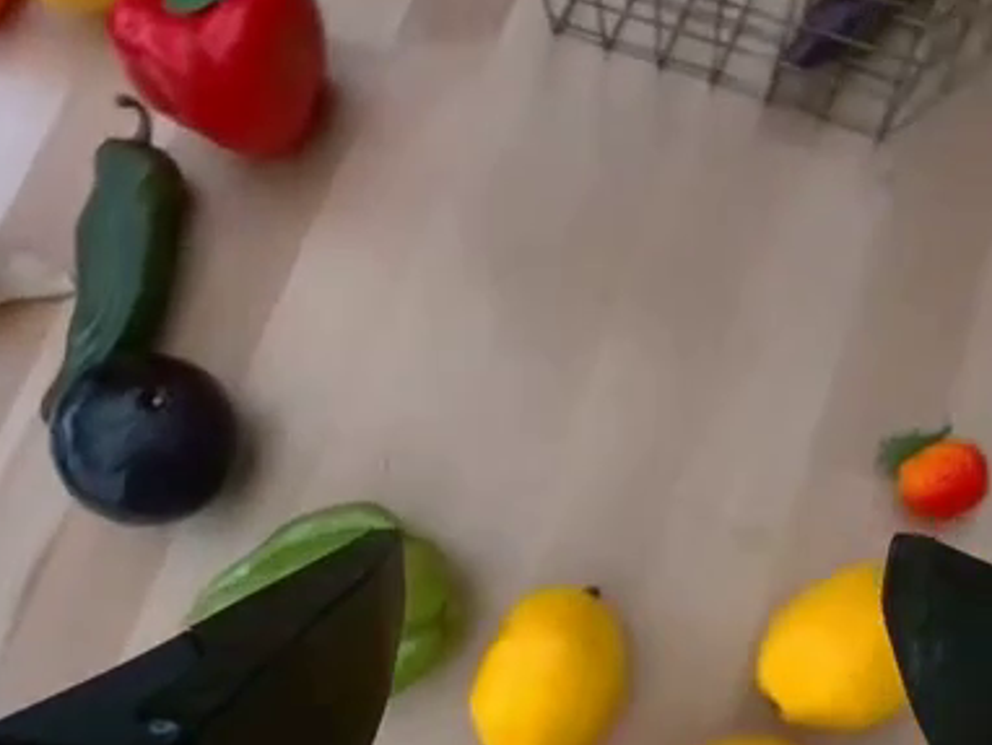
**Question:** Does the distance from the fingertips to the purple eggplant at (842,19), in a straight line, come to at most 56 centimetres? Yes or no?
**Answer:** yes

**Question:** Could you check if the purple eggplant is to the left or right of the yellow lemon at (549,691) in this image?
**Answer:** right

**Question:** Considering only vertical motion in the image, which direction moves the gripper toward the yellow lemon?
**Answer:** down

